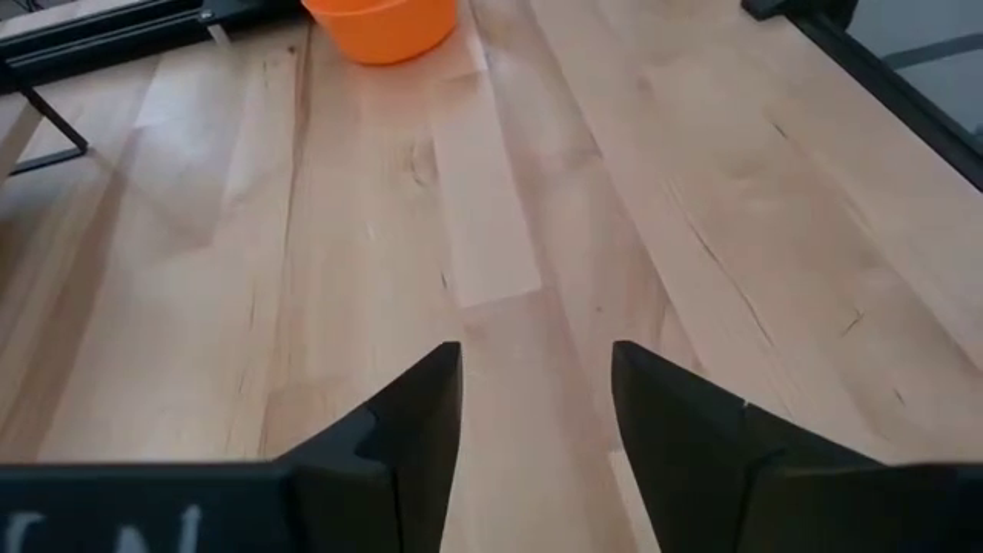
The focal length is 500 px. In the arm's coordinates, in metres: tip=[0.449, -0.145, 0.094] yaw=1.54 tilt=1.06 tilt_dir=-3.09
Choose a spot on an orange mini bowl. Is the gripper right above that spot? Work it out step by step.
Orange mini bowl: at (384, 31)
Going straight down, the gripper lands at: (566, 500)
Error right in the image ≈ -0.095 m
Error up in the image ≈ 0.304 m
Image right, in the arm's axes = (cos(yaw), sin(yaw)) = (cos(1.54), sin(1.54)) = (0.031, 1.000)
Image up, in the arm's axes = (-sin(yaw), cos(yaw)) = (-1.000, 0.031)
Move = error right × image right + error up × image up = -0.095 × (0.031, 1.000) + 0.304 × (-1.000, 0.031) = (-0.307, -0.086) m
Goal = tip + move = (0.449, -0.145) + (-0.307, -0.086) = (0.142, -0.231) m
Length of the move = √((-0.307)² + (-0.086)²) = 0.319 m
Lined up (within 0.02 m)? 0.319 ≥ 0.02, so no
